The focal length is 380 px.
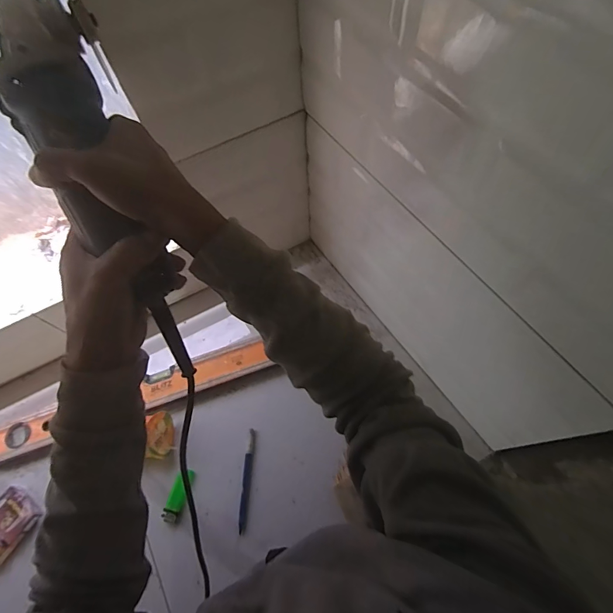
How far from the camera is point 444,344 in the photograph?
0.556 metres

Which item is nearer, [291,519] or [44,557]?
[44,557]

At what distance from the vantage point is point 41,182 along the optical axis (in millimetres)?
284

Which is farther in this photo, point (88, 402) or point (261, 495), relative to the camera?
point (261, 495)

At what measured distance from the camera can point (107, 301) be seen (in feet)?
0.950

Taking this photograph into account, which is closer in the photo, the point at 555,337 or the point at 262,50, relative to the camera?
the point at 555,337

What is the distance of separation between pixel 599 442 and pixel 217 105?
0.534 meters

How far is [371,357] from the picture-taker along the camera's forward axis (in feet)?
1.036

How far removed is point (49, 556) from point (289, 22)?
539 millimetres

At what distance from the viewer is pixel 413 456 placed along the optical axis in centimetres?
24.5

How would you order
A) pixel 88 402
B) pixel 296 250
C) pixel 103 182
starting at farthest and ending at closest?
pixel 296 250
pixel 88 402
pixel 103 182

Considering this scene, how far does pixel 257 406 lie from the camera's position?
24.82 inches

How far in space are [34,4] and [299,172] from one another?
0.373m

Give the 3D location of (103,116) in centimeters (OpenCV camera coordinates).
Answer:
(-17.2, -16.1, 32.3)

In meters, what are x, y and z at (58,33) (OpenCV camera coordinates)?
(-0.183, -0.201, 0.281)

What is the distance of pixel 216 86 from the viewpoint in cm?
41.6

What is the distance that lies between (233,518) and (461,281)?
47.3cm

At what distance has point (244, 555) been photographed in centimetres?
55.3

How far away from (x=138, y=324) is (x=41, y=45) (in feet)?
0.698

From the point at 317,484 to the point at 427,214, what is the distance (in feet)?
1.376

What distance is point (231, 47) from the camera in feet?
1.282

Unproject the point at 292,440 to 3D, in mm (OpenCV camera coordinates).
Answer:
(-22, 213, 606)

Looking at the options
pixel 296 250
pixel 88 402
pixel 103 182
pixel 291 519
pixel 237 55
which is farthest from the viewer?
pixel 296 250
